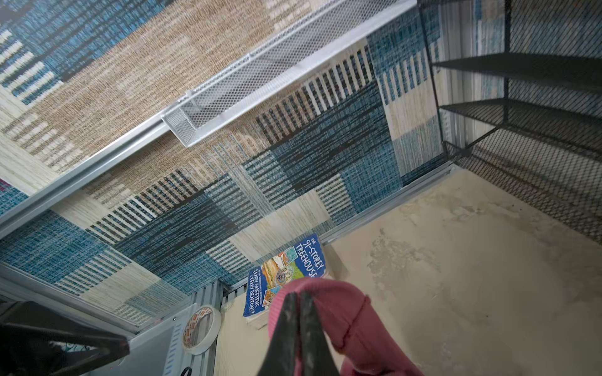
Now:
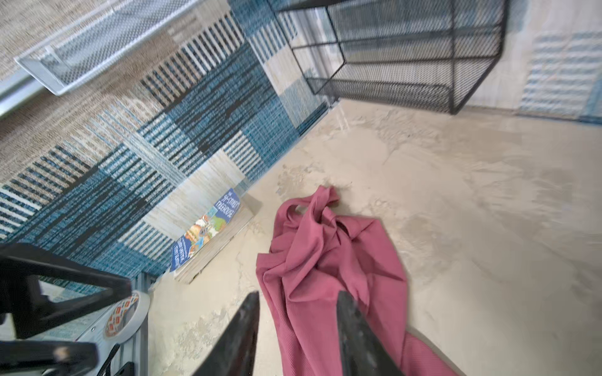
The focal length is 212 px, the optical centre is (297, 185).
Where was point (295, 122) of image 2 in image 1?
[402, 170]
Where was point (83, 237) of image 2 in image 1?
[181, 243]
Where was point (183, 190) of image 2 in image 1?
[268, 221]
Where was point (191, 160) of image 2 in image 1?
[283, 196]
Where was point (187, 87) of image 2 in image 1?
[298, 127]
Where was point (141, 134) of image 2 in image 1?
[245, 167]
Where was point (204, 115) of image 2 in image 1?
[306, 155]
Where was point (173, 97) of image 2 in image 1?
[282, 135]
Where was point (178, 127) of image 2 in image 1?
[279, 164]
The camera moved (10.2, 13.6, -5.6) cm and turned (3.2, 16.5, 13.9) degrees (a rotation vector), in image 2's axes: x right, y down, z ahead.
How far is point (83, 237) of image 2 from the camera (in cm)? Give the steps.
In image 1: (181, 243)
Lens distortion: small
With the camera's turn undone = (181, 243) rotated by (-3.2, -16.5, -13.9) degrees = (106, 313)
Disparity in y = 313 − 237 = 76 px
Pixels from centre = 313 − 185 = 128 px
Depth = (focal length × move down − pixels from centre × move ahead) / disparity = (212 × 13.6 − 128 × (-5.6)) / 76 = (2883.2 − (-716.8)) / 76 = 3600 / 76 = 47.4 cm
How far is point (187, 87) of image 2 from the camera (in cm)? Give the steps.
In image 1: (298, 127)
Lens distortion: small, but non-square pixels can throw off triangulation
Estimated depth ≈ 47.5 cm
